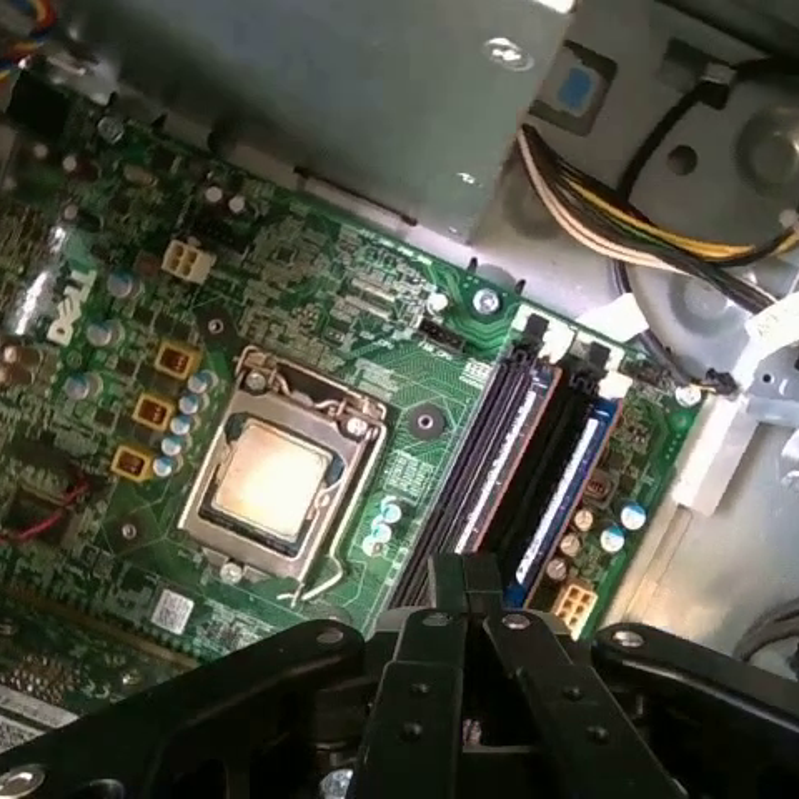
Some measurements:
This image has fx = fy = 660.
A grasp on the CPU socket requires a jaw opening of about 5.0 cm.
